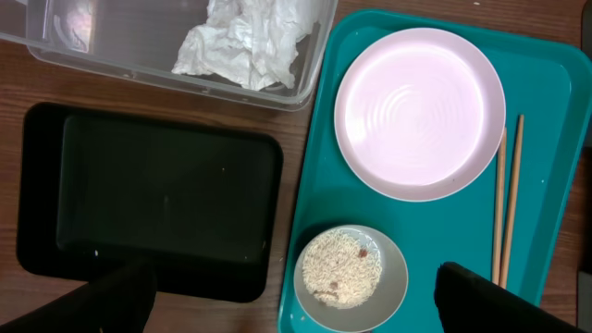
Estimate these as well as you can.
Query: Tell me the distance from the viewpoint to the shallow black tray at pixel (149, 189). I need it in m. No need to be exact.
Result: ~0.35 m
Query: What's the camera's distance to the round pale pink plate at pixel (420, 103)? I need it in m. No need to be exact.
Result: ~0.34 m
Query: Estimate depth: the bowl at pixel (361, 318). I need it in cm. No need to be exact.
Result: ~33 cm
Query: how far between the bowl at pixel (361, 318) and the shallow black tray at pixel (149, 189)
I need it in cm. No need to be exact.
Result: ~28 cm
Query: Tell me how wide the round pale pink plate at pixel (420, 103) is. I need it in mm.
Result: ~182 mm
